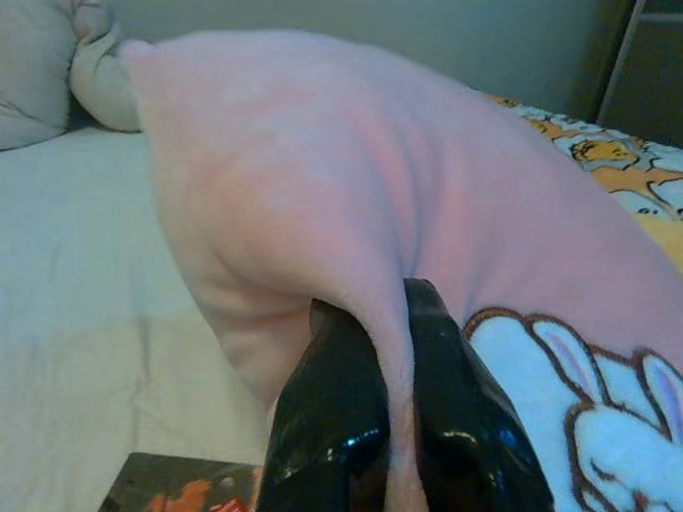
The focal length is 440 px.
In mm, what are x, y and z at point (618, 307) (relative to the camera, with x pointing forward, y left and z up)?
(139, -88, -17)

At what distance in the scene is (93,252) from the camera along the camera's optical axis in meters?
0.535

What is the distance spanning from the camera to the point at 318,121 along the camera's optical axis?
13.5cm

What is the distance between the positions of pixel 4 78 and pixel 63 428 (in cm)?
82.0

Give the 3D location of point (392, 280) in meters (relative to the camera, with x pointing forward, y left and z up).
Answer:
(0.074, -0.008, -0.004)

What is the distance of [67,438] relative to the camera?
1.034ft

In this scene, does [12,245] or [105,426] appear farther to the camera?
[12,245]

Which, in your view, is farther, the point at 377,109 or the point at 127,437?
the point at 127,437

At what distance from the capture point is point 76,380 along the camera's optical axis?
1.191 ft

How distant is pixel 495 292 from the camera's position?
0.125m

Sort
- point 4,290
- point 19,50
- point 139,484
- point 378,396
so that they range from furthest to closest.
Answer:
point 19,50 > point 4,290 > point 139,484 > point 378,396

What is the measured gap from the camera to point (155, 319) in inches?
16.85

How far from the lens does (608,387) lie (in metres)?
0.118

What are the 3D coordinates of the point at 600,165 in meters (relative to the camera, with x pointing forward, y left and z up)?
(0.709, -0.420, 0.148)

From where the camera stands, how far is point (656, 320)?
0.141 meters

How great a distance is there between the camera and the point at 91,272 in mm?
498

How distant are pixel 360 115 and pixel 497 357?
85mm

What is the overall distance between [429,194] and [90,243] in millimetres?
546

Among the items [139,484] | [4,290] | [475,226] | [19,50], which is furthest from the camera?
[19,50]

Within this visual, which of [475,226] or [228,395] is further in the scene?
[228,395]

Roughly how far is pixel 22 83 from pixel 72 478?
2.811 feet

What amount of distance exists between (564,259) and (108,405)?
345 millimetres

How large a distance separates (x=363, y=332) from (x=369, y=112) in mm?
97
